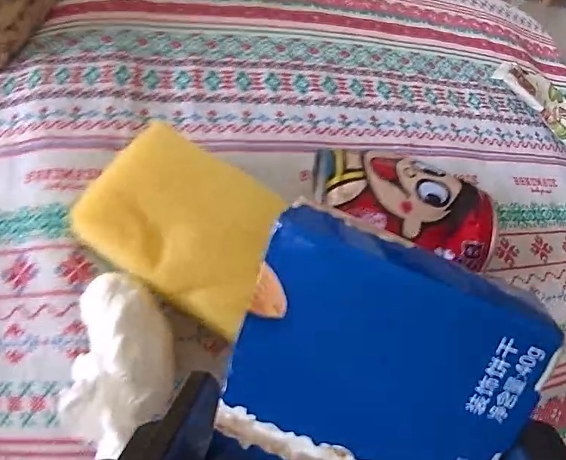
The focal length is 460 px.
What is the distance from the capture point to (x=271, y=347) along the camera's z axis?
0.293ft

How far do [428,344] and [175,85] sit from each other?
21.3 cm

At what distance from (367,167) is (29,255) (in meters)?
0.15

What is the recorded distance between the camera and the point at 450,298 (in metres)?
0.08

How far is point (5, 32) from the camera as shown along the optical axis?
21.6 cm

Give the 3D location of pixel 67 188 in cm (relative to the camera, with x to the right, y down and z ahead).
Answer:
(-10.2, -2.1, 19.8)

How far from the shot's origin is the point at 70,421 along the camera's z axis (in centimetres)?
13.4

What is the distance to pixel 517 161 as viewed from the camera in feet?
0.89

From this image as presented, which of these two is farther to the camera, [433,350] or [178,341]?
[178,341]

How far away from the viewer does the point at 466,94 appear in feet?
0.96

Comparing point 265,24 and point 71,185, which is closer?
point 71,185

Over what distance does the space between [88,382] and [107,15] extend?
22.7 cm

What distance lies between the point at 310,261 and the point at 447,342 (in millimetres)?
30

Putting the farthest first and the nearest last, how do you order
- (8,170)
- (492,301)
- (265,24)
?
(265,24) > (8,170) > (492,301)

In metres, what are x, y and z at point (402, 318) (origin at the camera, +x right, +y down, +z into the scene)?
(0.022, 0.016, 0.082)

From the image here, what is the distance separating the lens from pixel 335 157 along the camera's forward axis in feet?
0.60

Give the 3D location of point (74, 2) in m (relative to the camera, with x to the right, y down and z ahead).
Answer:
(-0.145, -0.154, 0.257)

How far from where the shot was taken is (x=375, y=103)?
0.27 m

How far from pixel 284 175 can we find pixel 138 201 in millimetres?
82

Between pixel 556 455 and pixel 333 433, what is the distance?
1.86 inches

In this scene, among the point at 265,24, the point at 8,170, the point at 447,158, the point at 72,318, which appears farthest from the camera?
the point at 265,24

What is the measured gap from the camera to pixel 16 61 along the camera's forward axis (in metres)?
0.23

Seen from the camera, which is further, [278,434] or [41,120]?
[41,120]
